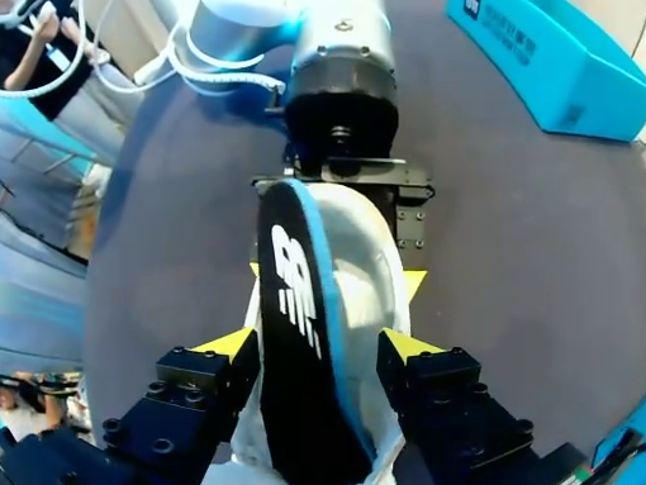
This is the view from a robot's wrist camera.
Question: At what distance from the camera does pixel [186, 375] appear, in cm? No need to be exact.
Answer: Approx. 7 cm.

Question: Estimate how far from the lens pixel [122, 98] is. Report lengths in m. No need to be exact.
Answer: Approx. 0.86 m.

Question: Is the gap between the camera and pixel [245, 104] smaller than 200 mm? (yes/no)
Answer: No.

